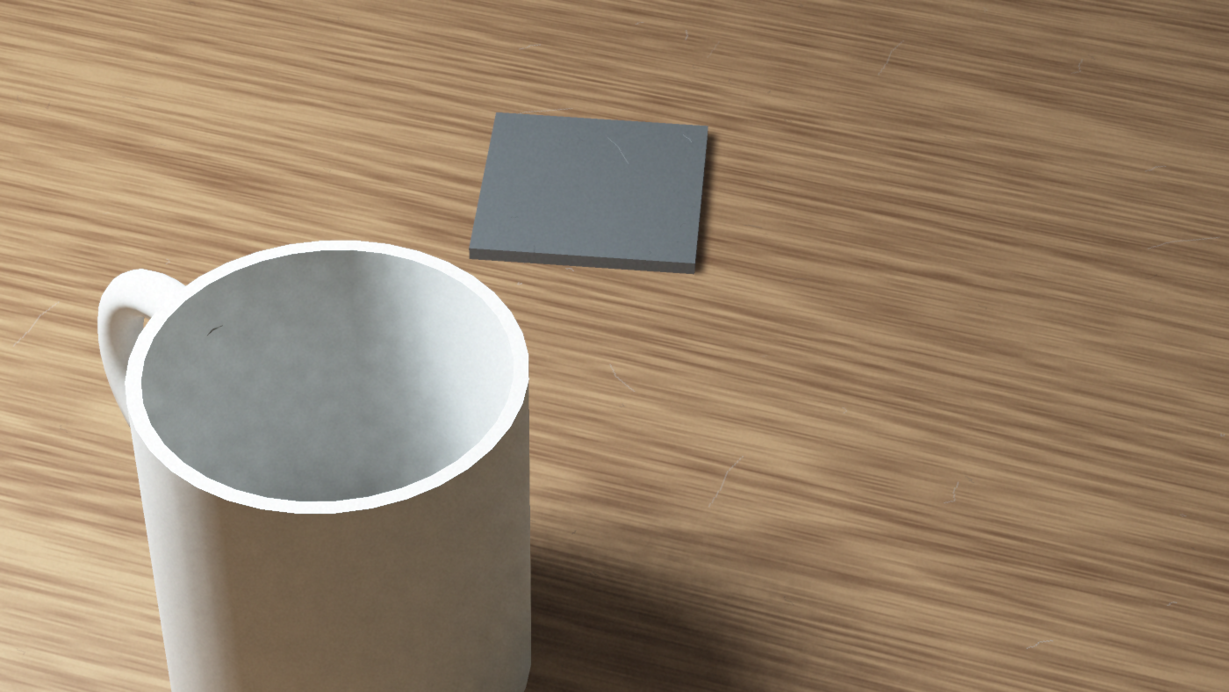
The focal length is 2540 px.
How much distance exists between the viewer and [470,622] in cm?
50.5

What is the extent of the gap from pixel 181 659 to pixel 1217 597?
229 mm

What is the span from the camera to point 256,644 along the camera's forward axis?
49.5 centimetres

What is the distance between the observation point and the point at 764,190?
674mm

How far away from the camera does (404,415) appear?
0.552m

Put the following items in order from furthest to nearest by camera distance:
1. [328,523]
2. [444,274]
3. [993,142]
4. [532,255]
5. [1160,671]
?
[993,142] → [532,255] → [1160,671] → [444,274] → [328,523]

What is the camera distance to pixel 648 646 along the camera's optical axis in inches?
21.87

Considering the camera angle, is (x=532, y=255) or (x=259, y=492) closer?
(x=259, y=492)

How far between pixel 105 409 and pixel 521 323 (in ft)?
0.341

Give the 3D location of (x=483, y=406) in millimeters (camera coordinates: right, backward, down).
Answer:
(-27, -533, 13)

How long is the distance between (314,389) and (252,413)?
0.014 metres

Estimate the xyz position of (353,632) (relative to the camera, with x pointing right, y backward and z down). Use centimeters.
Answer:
(-5.0, -49.0, 5.5)

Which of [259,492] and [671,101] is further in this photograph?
[671,101]

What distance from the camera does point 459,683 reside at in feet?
1.687

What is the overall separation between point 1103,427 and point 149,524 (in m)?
0.235

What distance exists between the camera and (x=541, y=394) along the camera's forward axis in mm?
614

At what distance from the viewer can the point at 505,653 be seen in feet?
1.721

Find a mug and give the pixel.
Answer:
(330,422)
